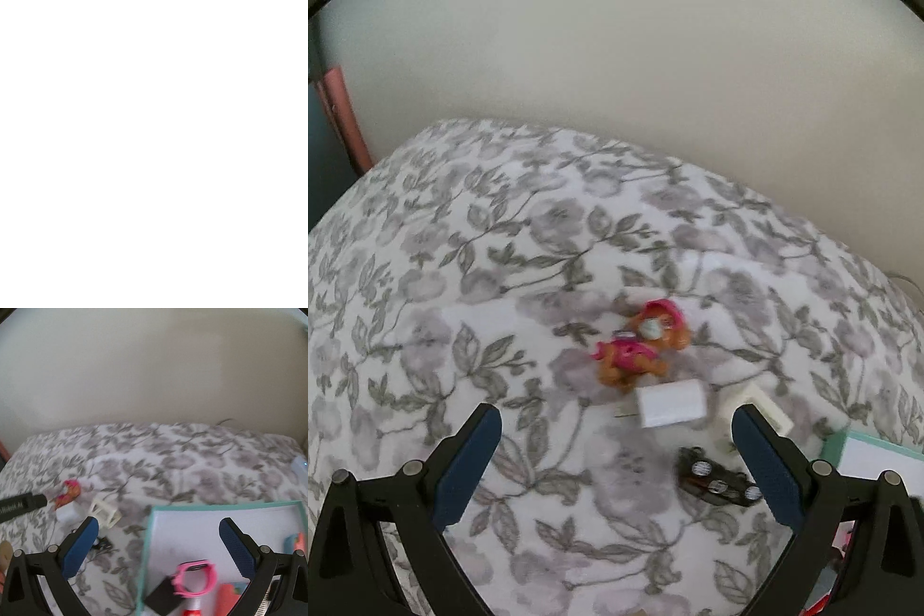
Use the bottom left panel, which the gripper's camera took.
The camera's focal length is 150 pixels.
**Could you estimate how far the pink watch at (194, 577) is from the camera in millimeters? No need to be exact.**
152 mm

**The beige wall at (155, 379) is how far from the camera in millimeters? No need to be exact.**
365 mm

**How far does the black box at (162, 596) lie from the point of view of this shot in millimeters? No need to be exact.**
120 mm

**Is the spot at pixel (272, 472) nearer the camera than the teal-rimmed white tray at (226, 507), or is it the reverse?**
the teal-rimmed white tray at (226, 507)

